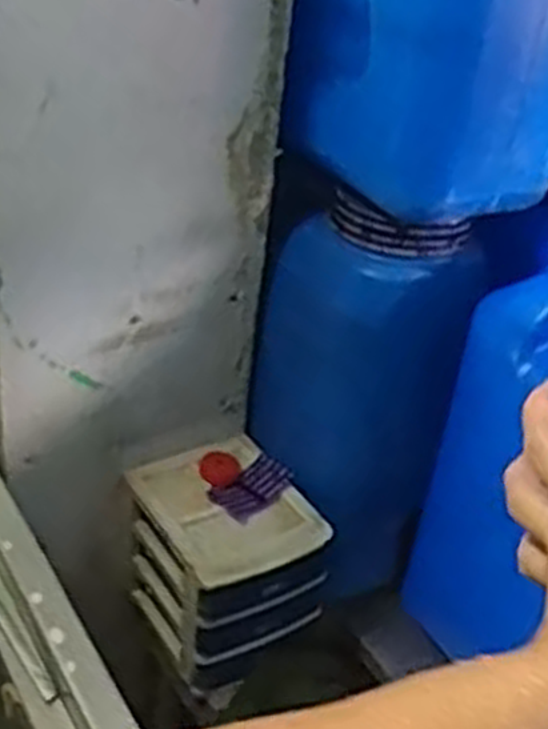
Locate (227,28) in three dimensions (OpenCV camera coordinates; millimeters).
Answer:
(-36, -263, 785)

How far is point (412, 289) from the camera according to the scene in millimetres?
878

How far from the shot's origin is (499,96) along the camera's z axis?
0.774 meters

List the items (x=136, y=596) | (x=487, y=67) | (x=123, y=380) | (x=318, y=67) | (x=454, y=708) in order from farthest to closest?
1. (x=136, y=596)
2. (x=123, y=380)
3. (x=318, y=67)
4. (x=487, y=67)
5. (x=454, y=708)

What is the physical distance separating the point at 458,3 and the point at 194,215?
0.910 ft

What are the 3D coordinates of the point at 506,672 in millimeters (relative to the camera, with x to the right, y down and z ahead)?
(76, 101, 335)

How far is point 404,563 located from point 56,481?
37.2cm

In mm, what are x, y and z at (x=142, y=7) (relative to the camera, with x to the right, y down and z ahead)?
(-97, -263, 739)

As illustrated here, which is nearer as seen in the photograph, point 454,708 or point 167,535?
point 454,708

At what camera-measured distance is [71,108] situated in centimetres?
75.2

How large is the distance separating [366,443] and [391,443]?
0.080 ft

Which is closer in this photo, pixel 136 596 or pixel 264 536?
pixel 264 536

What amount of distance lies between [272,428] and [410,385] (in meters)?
0.158

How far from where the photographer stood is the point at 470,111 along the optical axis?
768 millimetres

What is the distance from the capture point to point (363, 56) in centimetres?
79.4

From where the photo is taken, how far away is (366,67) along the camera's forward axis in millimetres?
792

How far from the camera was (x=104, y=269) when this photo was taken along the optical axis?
84.8 centimetres

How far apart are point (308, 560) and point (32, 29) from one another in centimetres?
51.9

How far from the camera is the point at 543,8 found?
75.7cm

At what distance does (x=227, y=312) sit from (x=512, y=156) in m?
0.297

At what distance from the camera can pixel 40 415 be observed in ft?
2.914

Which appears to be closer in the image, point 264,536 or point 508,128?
point 508,128

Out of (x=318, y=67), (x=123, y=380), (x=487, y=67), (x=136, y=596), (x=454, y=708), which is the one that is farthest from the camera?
(x=136, y=596)
